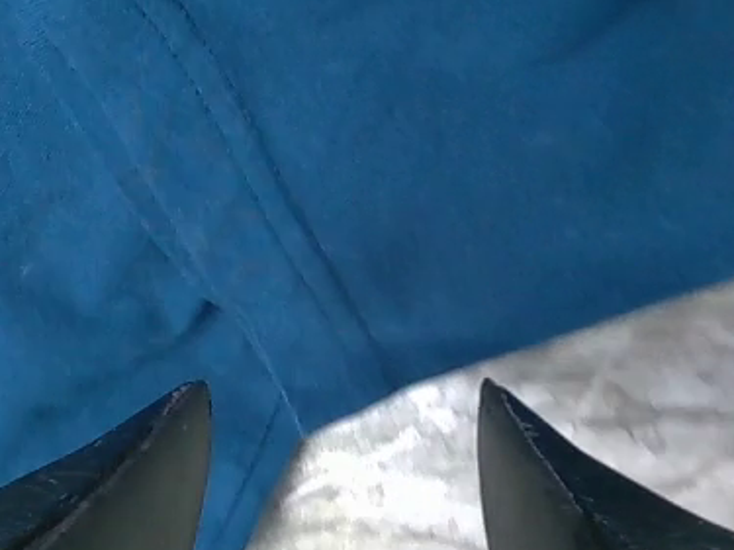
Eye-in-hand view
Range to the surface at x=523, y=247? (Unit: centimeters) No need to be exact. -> The surface at x=523, y=247 sits about 17 cm away.
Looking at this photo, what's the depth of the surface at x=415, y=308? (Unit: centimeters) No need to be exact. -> The surface at x=415, y=308 sits about 18 cm away.
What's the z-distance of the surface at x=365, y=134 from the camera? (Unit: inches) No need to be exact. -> Approximately 6 in.
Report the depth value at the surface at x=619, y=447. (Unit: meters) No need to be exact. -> 0.18 m.
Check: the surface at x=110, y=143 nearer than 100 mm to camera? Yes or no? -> No
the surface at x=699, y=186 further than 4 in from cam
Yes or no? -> Yes
